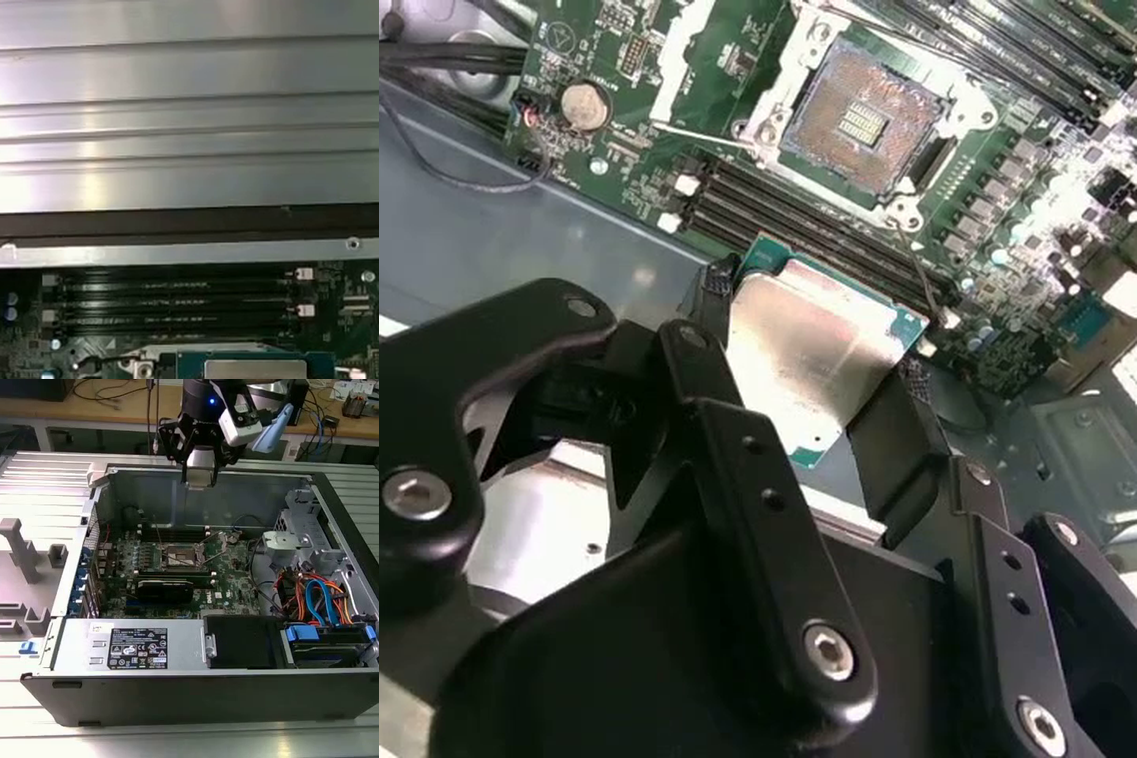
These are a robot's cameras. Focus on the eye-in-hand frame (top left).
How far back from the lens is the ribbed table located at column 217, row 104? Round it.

0.36 meters

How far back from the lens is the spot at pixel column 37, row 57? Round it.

0.38 meters

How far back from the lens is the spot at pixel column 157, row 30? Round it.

0.38 meters

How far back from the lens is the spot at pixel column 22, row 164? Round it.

0.37 meters

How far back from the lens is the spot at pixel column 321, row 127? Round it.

0.36 meters

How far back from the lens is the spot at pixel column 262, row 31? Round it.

0.37 meters

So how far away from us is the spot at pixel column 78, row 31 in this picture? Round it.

0.38 meters

